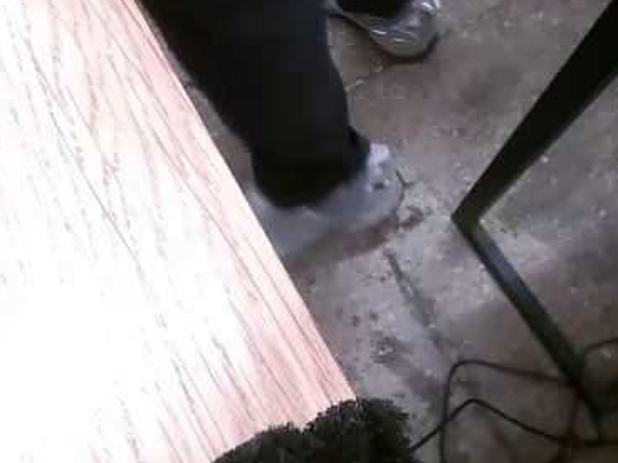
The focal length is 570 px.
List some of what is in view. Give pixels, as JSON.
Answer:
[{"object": "concrete floor", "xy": [516, 34]}]

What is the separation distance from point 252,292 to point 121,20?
7.4 centimetres

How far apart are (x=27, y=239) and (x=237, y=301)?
0.162 feet

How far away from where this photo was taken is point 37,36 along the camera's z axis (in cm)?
13.5

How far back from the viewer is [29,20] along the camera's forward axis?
135 mm

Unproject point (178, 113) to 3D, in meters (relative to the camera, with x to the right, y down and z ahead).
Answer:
(-0.031, -0.028, 0.133)

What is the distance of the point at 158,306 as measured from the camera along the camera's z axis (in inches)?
4.81

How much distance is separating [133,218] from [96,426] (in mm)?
45

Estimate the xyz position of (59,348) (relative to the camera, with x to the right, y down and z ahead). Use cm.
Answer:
(-5.3, 2.5, 11.9)

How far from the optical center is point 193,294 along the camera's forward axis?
0.404 ft

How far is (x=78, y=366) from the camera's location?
0.118 metres

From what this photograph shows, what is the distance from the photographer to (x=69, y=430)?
0.379 ft

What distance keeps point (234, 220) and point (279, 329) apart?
0.026m

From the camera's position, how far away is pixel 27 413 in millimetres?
116

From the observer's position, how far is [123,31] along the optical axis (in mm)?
136
